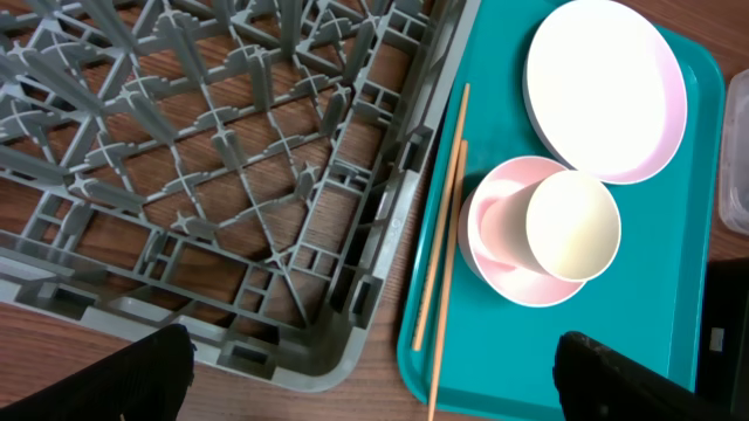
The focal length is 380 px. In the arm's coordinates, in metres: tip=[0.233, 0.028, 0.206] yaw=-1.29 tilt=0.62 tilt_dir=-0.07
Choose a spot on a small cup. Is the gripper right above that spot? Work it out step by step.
Small cup: pixel (550, 229)
Going straight down, the gripper lands at: (309, 285)
Gap right in the picture ≈ 0.156 m
Gap up in the picture ≈ 0.042 m
Picture right, in the arm's axes = (cos(yaw), sin(yaw)) = (cos(-1.29), sin(-1.29)) = (0.277, -0.961)
Picture up, in the arm's axes = (-sin(yaw), cos(yaw)) = (0.961, 0.277)
Move = gap right * picture right + gap up * picture up = 0.156 * (0.277, -0.961) + 0.042 * (0.961, 0.277) = (0.084, -0.138) m
Goal = tip + move = (0.233, 0.028) + (0.084, -0.138) = (0.317, -0.110) m
Length of the move = sqrt(0.084^2 + (-0.138)^2) = 0.162 m
Lined up (within 0.02 m)? 0.162 >= 0.02, so no
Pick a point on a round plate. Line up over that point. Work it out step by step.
Round plate: pixel (604, 91)
Going straight down, the gripper lands at: (309, 285)
Gap right in the picture ≈ 0.287 m
Gap up in the picture ≈ 0.191 m
Picture right, in the arm's axes = (cos(yaw), sin(yaw)) = (cos(-1.29), sin(-1.29)) = (0.277, -0.961)
Picture up, in the arm's axes = (-sin(yaw), cos(yaw)) = (0.961, 0.277)
Move = gap right * picture right + gap up * picture up = 0.287 * (0.277, -0.961) + 0.191 * (0.961, 0.277) = (0.263, -0.223) m
Goal = tip + move = (0.233, 0.028) + (0.263, -0.223) = (0.496, -0.195) m
Length of the move = sqrt(0.263^2 + (-0.223)^2) = 0.345 m
Already lined up (within 0.02 m)? 0.345 >= 0.02, so no
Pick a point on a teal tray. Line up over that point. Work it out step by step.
Teal tray: pixel (636, 309)
Going straight down, the gripper lands at: (309, 285)
Gap right in the picture ≈ 0.319 m
Gap up in the picture ≈ -0.026 m
Picture right, in the arm's axes = (cos(yaw), sin(yaw)) = (cos(-1.29), sin(-1.29)) = (0.277, -0.961)
Picture up, in the arm's axes = (-sin(yaw), cos(yaw)) = (0.961, 0.277)
Move = gap right * picture right + gap up * picture up = 0.319 * (0.277, -0.961) + (-0.026) * (0.961, 0.277) = (0.063, -0.314) m
Goal = tip + move = (0.233, 0.028) + (0.063, -0.314) = (0.296, -0.286) m
Length of the move = sqrt(0.063^2 + (-0.314)^2) = 0.320 m
Already lined up (within 0.02 m)? 0.320 >= 0.02, so no
